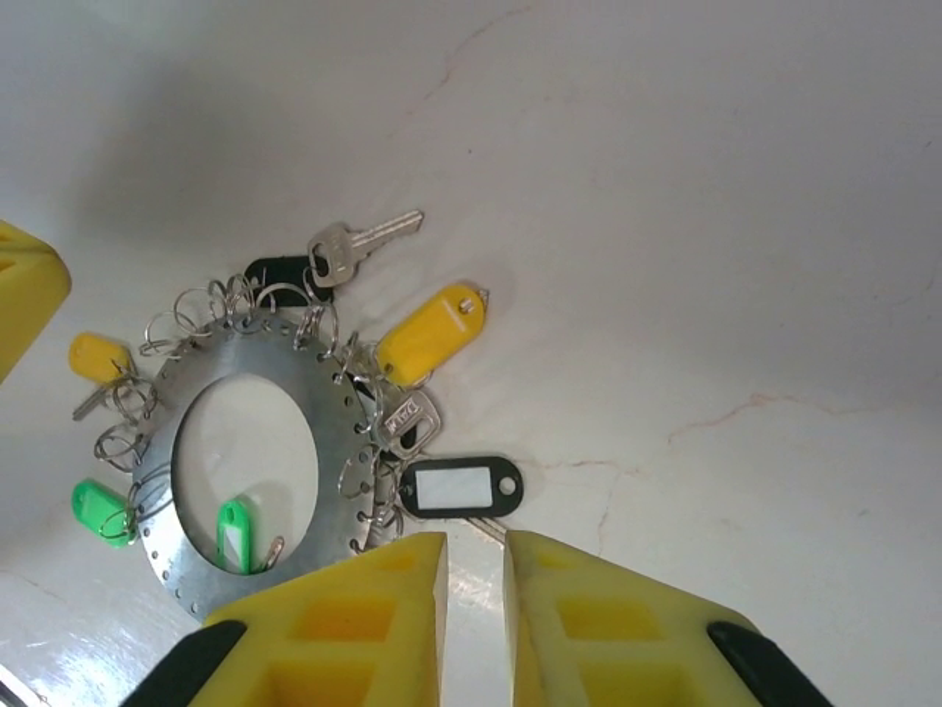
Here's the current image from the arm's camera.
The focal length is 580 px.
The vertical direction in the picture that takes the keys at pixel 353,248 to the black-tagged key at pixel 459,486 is down.
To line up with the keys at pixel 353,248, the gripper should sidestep left.
